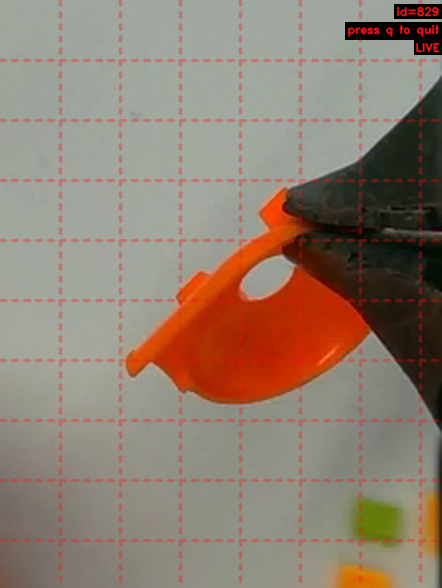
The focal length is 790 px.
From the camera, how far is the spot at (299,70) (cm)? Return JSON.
{"answer_cm": 41.3}

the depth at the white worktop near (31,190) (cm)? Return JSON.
{"answer_cm": 37.1}

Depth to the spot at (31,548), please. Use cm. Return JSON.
{"answer_cm": 26.7}

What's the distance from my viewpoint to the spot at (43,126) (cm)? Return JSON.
{"answer_cm": 40.0}

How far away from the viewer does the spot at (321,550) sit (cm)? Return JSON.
{"answer_cm": 26.0}

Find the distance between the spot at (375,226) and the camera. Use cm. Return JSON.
{"answer_cm": 10.2}

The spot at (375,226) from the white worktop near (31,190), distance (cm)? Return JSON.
{"answer_cm": 29.4}

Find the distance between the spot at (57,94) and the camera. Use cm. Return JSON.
{"answer_cm": 41.5}

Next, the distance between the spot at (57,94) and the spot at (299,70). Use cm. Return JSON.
{"answer_cm": 13.2}

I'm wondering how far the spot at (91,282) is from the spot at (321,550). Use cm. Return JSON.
{"answer_cm": 14.2}

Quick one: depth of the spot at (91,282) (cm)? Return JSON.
{"answer_cm": 33.4}

